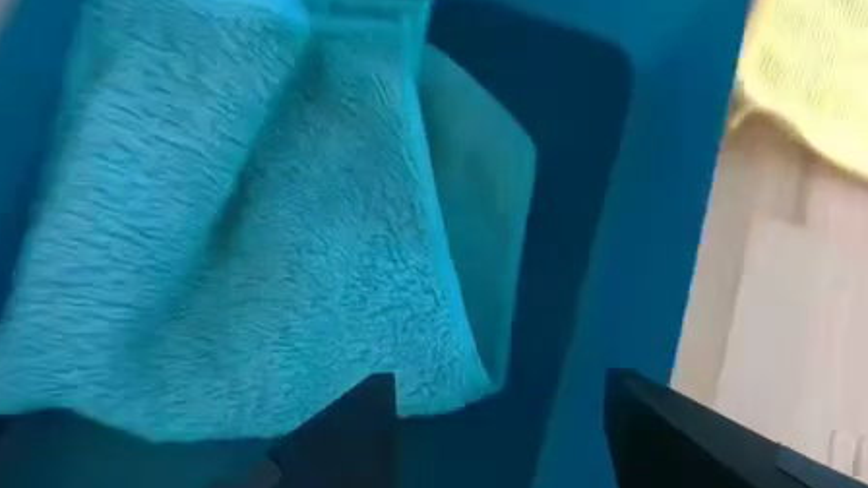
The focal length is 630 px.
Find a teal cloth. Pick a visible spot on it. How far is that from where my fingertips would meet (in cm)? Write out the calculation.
Where the fingertips would meet: at (498, 399), depth ~ 11.0 cm
Teal cloth: at (276, 235), depth ~ 18.6 cm
Forward = object depth - fingertip depth = 18.6 - 11.0 = 7.6 cm
Right of the fingertips ~ -5.9 cm
Down from the fingertips ~ -3.5 cm
Straight-line distance = sqrt(forward**2 + right**2 + down**2) = sqrt(7.6**2 + (-5.9)**2 + (-3.5)**2) = 10.2 cm
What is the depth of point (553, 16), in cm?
23.5
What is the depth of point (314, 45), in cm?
18.8
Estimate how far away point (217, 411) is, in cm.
18.0
